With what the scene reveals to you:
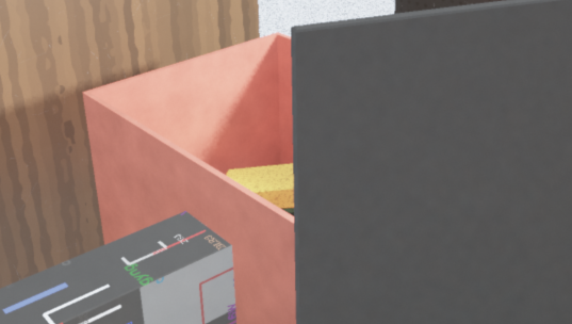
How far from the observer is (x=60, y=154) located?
1.119 m

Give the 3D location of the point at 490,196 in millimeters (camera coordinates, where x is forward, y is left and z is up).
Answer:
(450, -115, -19)

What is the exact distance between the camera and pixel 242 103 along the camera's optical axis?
1067 millimetres

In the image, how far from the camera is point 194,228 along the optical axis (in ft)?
1.702

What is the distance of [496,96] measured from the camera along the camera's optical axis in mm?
419

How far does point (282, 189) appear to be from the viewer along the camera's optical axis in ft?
3.170

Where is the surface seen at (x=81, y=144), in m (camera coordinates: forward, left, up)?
(1.142, 0.303, 0.026)

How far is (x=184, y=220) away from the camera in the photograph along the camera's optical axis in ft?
1.732

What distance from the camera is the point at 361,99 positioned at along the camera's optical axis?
0.397 metres

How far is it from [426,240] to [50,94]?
75.8 centimetres

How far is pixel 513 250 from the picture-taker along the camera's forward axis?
1.555 feet

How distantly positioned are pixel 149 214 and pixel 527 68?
0.541 metres

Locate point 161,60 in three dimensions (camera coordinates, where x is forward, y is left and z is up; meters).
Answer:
(1.204, 0.194, 0.158)

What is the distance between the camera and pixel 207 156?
1.058 meters
